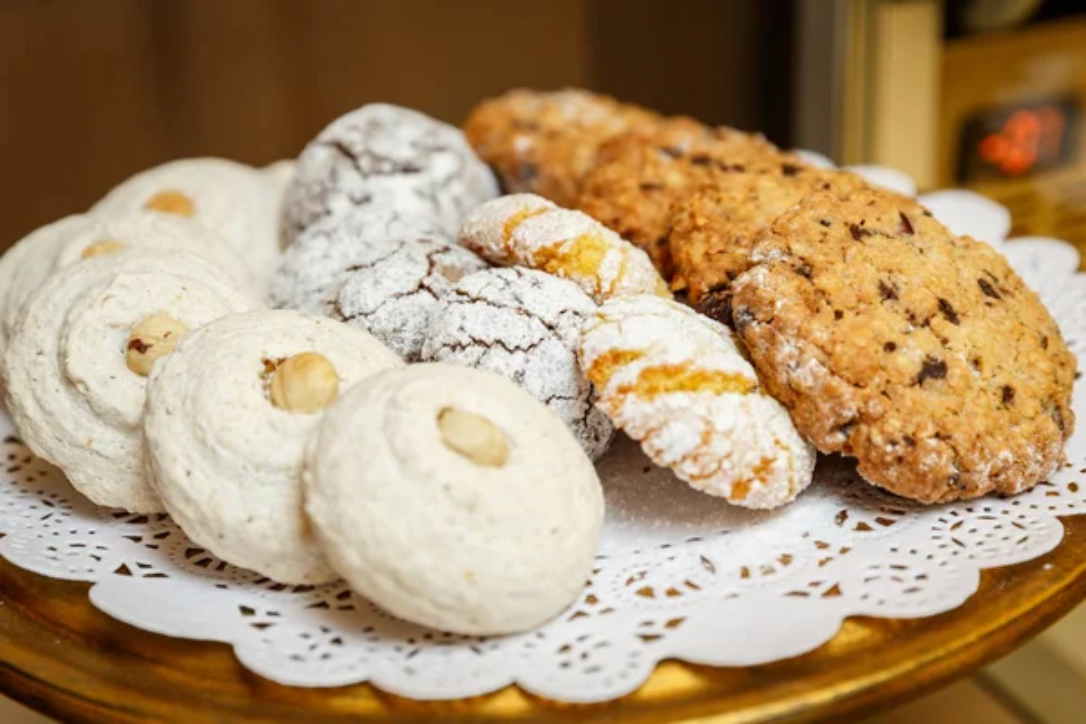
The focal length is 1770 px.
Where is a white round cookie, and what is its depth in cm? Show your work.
Position in the image: (453, 498)
Edges: (319, 429), (587, 574)
Apparent size = sqrt((587 - 319)^2 + (574 - 429)^2) = 305 px
Real size: about 6.0 cm
Depth = focal length * real size / apparent size = 1770 * 6.0 / 305 = 34.8 cm
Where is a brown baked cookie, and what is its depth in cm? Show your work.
Position in the image: (905, 346)
Edges: (761, 234), (1057, 462)
Apparent size = sqrt((1057 - 761)^2 + (462 - 234)^2) = 374 px
Real size: about 8.3 cm
Depth = focal length * real size / apparent size = 1770 * 8.3 / 374 = 39.3 cm
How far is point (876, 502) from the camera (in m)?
0.396
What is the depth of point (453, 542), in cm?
34.1
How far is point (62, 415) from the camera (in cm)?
39.3
